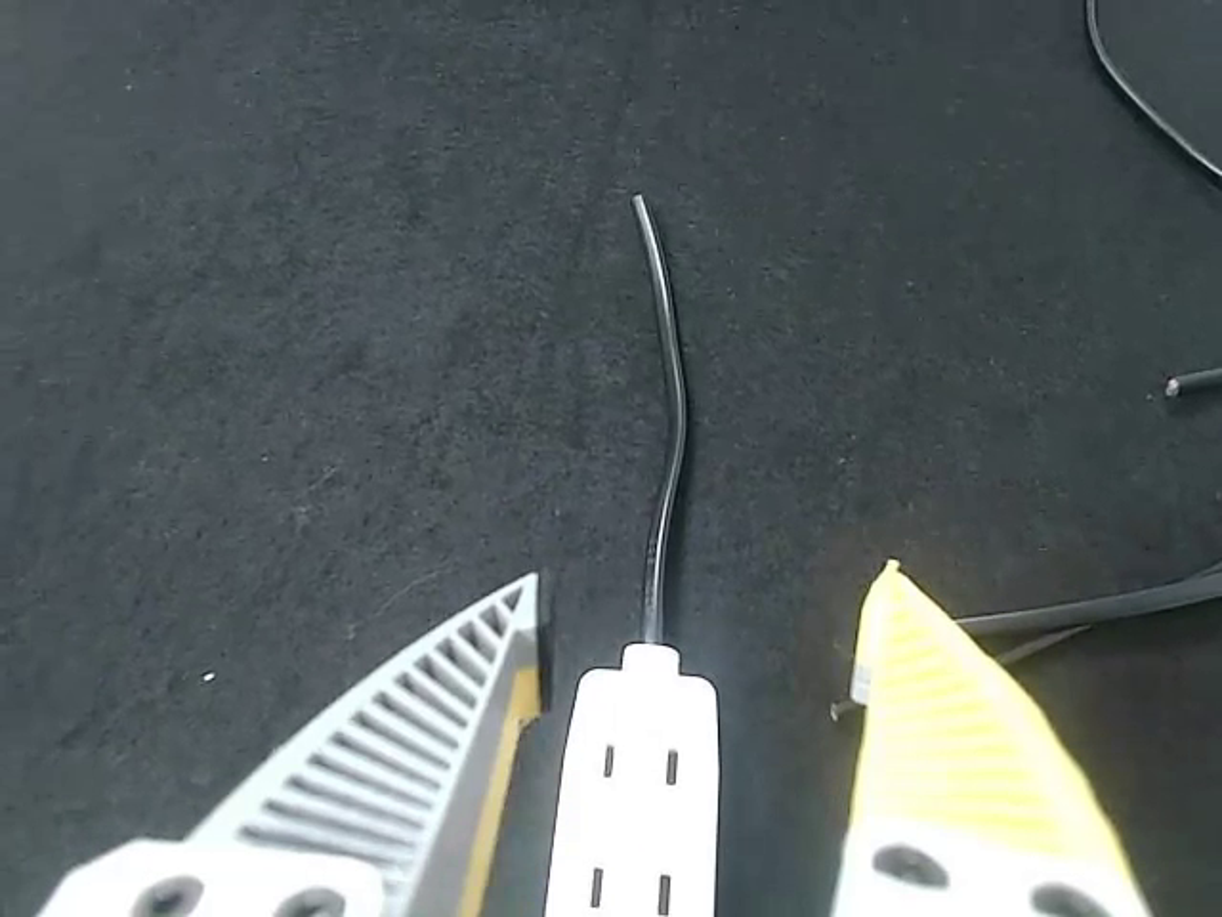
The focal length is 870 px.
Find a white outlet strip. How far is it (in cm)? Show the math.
Pixel: (638, 784)
Edges: (562, 779), (719, 784)
Apparent size = √((719 - 562)² + (784 - 779)²) = 157 px
Actual size ≈ 2.9 cm
Distance = focal length · actual size / apparent size = 870 · 2.9 / 157 = 16.1 cm
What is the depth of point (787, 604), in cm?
19.3
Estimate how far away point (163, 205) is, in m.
0.25
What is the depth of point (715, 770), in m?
0.16
